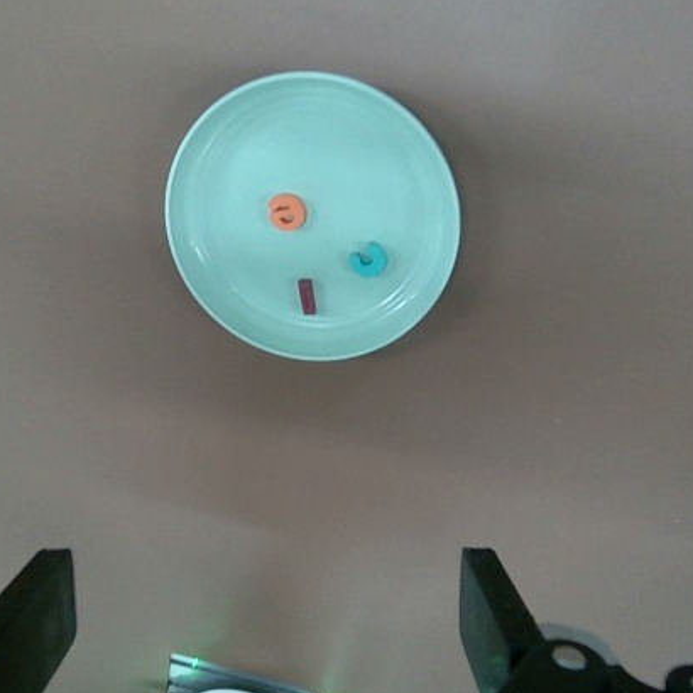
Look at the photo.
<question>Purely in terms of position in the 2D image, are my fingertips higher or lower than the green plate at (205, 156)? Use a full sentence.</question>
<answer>The fingertips are lower in the 2D image.</answer>
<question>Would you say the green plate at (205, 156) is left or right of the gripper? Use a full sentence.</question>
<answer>With respect to the fingers, the green plate at (205, 156) is located on the left.</answer>
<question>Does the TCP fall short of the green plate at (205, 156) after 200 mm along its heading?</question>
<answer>yes</answer>
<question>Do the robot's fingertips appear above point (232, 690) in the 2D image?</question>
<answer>Yes.</answer>
